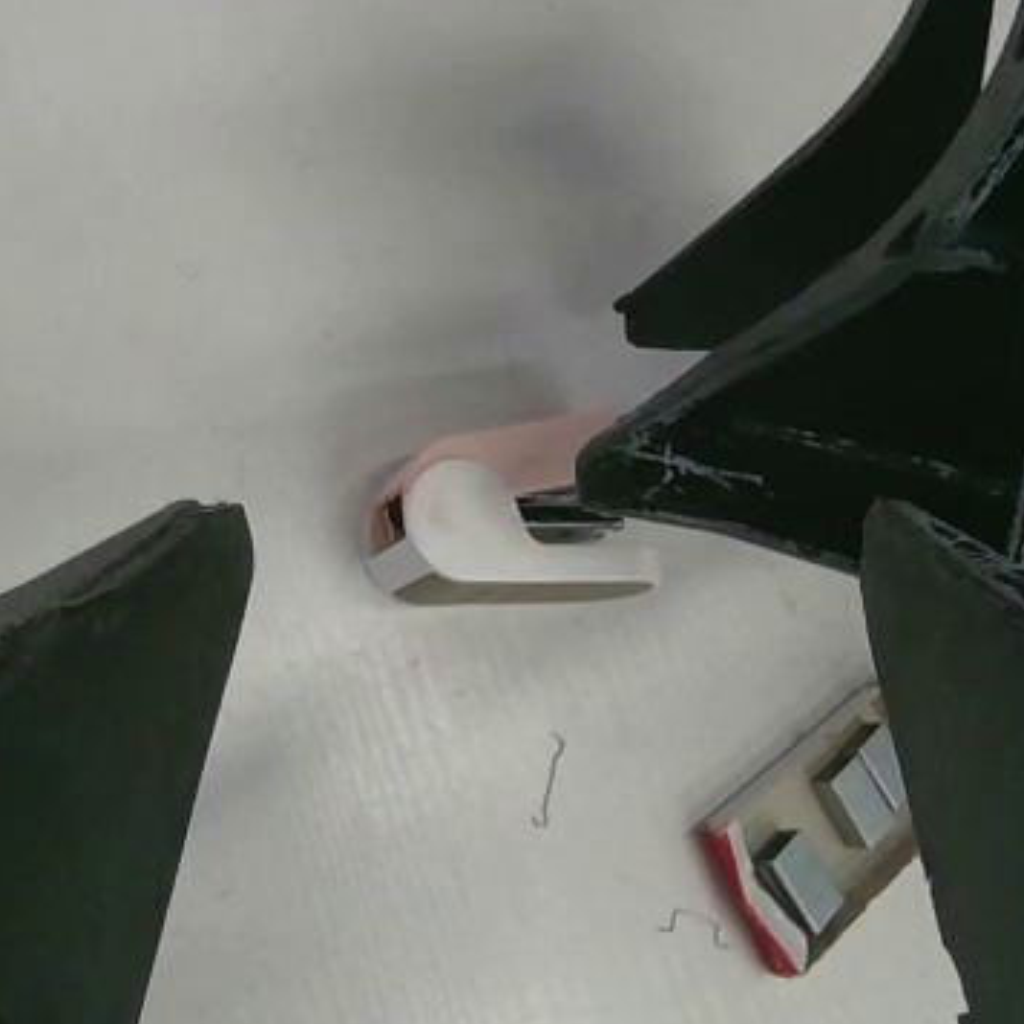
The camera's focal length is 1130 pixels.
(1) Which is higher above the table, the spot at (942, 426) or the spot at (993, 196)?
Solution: the spot at (993, 196)
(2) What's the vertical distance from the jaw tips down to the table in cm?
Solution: 10.5 centimeters
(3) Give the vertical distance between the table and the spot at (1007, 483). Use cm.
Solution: 11.5 centimeters
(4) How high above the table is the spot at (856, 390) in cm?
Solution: 10.4 centimeters
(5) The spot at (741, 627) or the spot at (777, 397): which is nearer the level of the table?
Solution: the spot at (741, 627)
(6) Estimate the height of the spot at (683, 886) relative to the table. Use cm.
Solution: 0.0 centimeters
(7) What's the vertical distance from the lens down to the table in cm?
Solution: 23.3 centimeters
